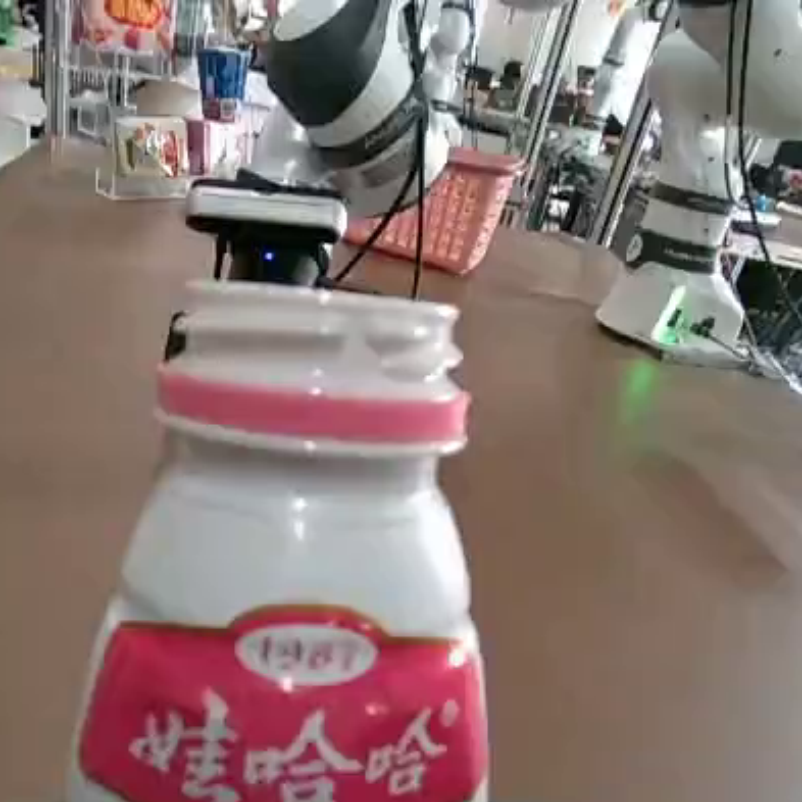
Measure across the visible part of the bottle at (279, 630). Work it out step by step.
Real size ≈ 4.5 cm
Endpoints: (101, 630), (472, 630)
Size in the image = 472 − 101 = 371 px
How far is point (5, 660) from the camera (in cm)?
39.4
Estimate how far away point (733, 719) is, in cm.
46.3
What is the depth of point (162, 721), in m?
0.086
